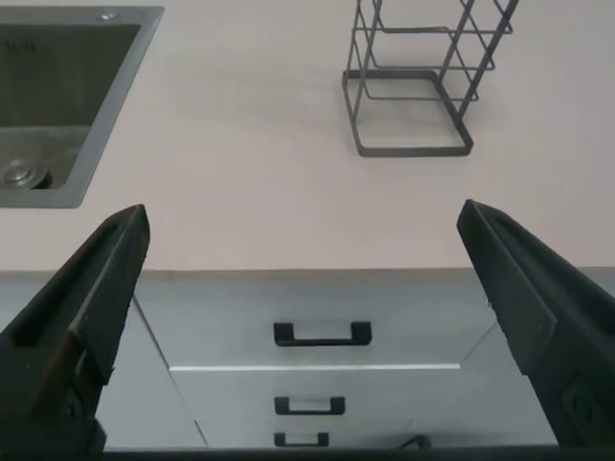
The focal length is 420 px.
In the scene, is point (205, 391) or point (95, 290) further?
point (205, 391)

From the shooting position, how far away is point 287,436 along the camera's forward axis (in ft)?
2.522

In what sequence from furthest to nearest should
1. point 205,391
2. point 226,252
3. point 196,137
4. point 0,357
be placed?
point 205,391 > point 196,137 > point 226,252 > point 0,357

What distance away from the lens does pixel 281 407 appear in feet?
2.007

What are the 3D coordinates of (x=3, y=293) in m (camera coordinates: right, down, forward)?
(-0.252, 0.052, 0.321)

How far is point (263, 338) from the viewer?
1.417 ft

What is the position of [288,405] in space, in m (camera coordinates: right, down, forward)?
(-0.029, 0.264, 0.621)

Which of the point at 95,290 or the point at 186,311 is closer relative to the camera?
the point at 95,290

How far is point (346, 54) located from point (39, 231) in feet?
1.384

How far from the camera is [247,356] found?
0.470 metres

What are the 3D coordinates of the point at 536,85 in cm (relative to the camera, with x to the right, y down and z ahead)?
(27.8, -17.8, 52.9)

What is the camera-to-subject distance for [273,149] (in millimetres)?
403

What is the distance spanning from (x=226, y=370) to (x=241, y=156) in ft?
0.881

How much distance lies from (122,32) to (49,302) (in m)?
0.621

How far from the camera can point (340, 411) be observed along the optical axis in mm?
627

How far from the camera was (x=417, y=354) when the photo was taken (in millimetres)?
499

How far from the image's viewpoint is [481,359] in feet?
1.713

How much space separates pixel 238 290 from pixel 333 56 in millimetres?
351

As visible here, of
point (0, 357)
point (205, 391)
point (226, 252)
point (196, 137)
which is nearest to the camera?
point (0, 357)

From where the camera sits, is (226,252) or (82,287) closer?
(82,287)

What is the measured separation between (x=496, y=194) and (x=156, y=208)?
0.299 meters

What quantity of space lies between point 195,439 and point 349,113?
26.42 inches

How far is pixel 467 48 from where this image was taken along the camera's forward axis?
0.588 metres
